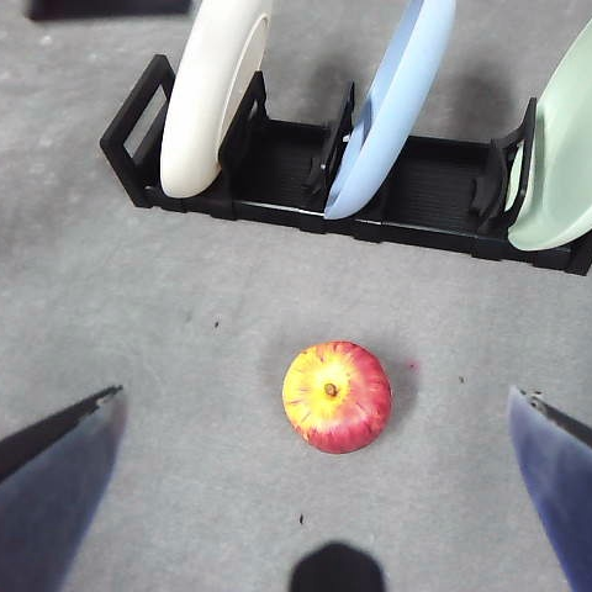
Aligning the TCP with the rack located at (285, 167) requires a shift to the left.
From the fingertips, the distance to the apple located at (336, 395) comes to 8.6 inches.
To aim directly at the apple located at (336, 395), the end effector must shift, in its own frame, down.
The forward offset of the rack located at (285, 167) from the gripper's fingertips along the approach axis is 16.4 inches.
